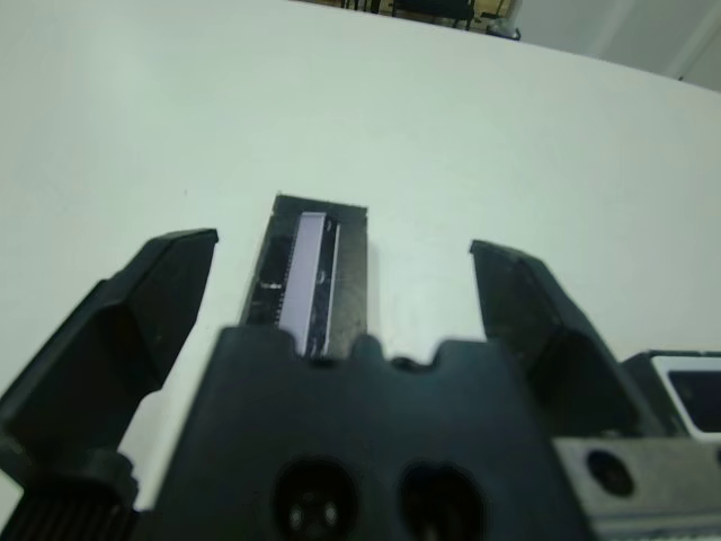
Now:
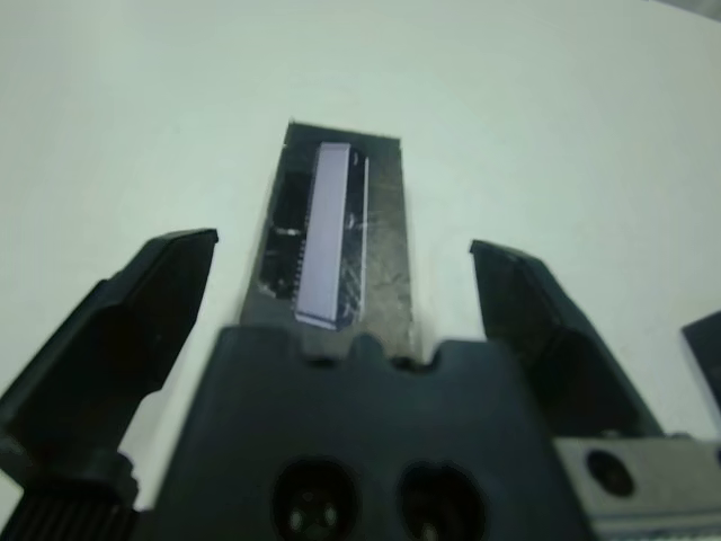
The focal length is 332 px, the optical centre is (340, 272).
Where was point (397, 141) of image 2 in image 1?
[364, 210]
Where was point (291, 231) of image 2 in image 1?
[273, 285]
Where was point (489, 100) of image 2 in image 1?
[452, 166]
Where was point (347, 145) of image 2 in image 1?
[323, 214]
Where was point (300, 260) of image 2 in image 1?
[278, 310]
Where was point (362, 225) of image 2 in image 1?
[330, 281]
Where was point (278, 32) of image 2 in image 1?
[274, 109]
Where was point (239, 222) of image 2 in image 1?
[233, 275]
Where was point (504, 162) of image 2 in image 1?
[461, 221]
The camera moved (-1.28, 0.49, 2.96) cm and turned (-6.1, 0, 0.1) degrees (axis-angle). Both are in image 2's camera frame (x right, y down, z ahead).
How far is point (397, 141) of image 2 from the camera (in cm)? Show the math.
Match in image 1: (364, 210)
Lens distortion: small
Without the rotation = (364, 210) rotated by (6.1, 0, -0.1) degrees = (364, 172)
Disparity in x = 364 − 397 = -33 px
Pixels from centre = 364 − 340 = 24 px
Depth = (focal length × move right − pixels from centre × move ahead) ÷ disparity = (332 × (-1.28) − 24 × 2.96) ÷ (-33) = (-424.96 − 71.04) ÷ (-33) = -496 ÷ (-33) = 15.0 cm
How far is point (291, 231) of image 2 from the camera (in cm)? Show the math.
Match in image 1: (273, 285)
Lens distortion: small
Without the rotation = (273, 285) rotated by (6.1, 0, -0.1) degrees = (273, 250)
Disparity in y = 250 − 231 = 19 px
Pixels from centre = 250 − 272 = -22 px
Depth = (focal length × move down − pixels from centre × move ahead) ÷ disparity = (332 × 0.49 − (-22) × 2.96) ÷ 19 = (162.68 − (-65.12)) ÷ 19 = 227.8 ÷ 19 = 12.0 cm
